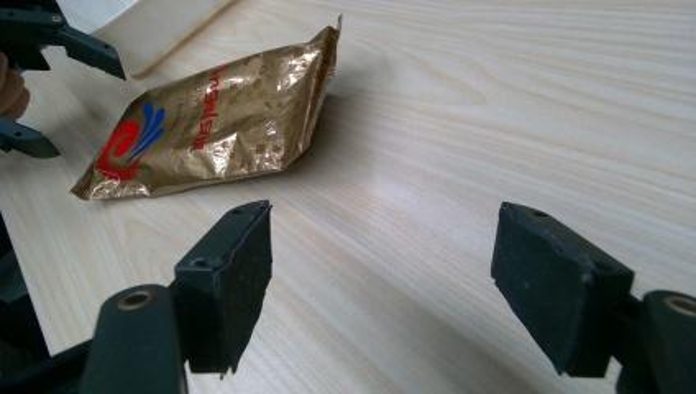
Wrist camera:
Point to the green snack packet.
not visible

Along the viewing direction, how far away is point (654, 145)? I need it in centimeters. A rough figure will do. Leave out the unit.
14

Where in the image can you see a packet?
(212, 120)

